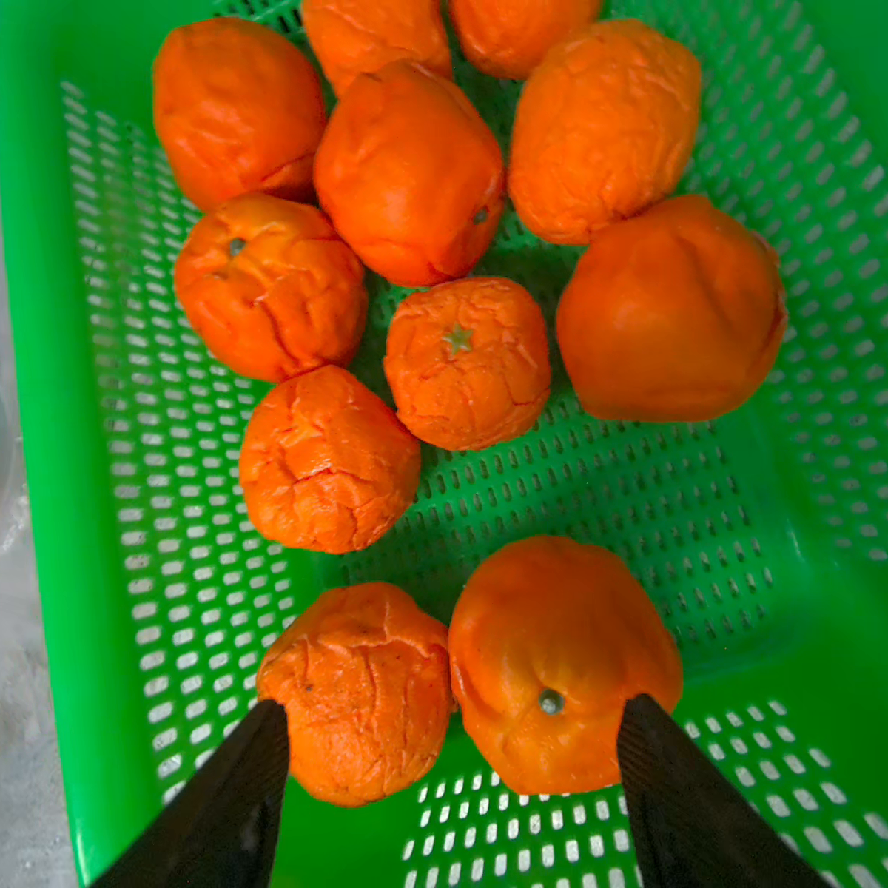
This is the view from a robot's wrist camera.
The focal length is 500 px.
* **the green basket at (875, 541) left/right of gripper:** Right
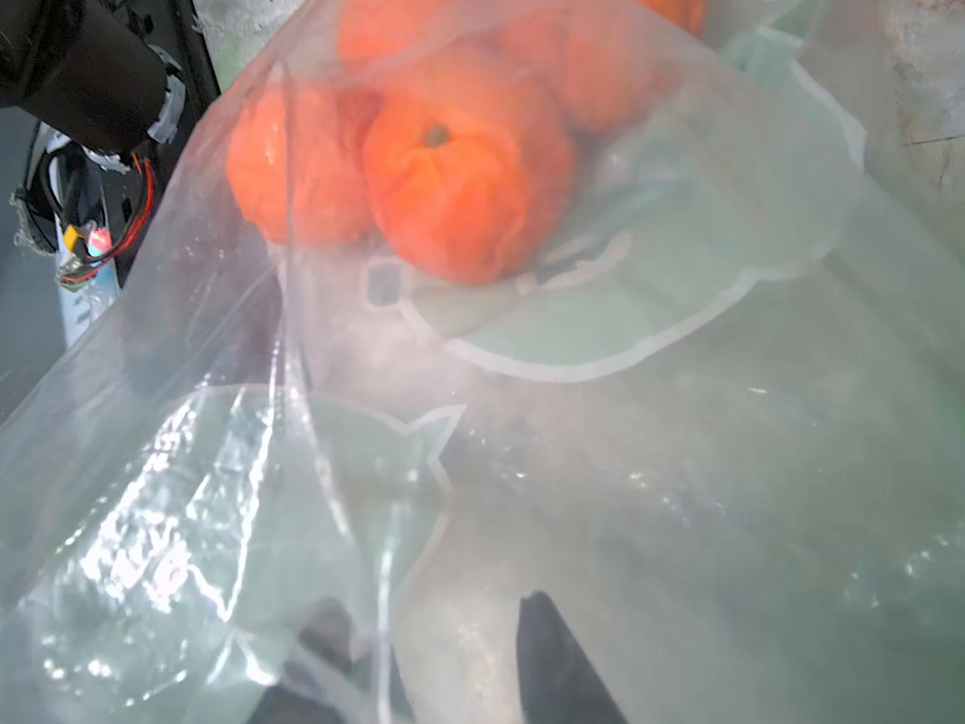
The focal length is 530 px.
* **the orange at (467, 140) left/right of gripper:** Right
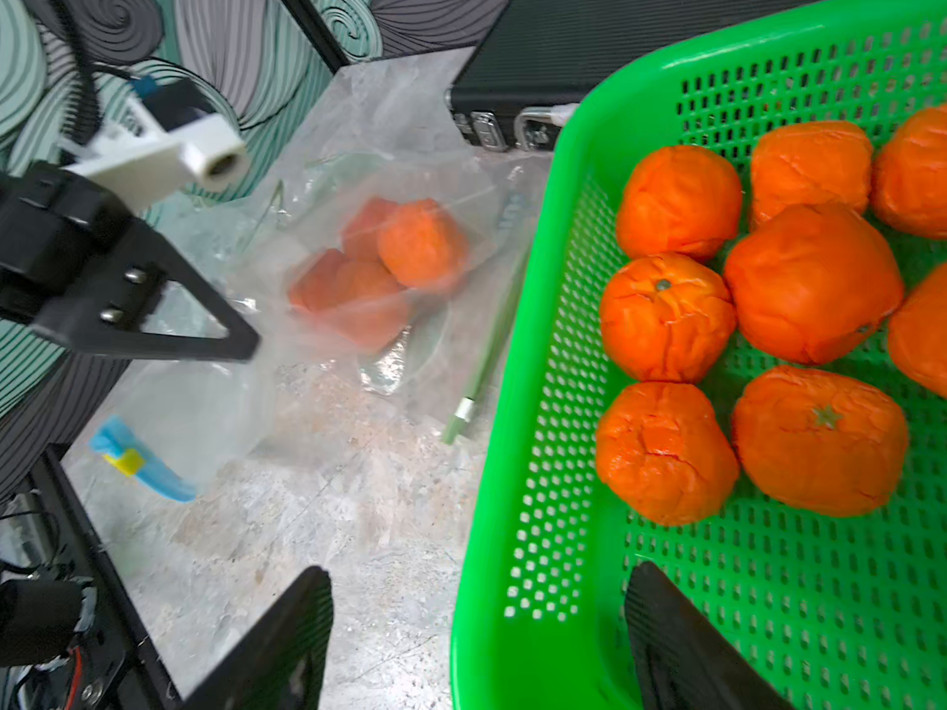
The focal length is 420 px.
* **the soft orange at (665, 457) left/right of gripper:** Right
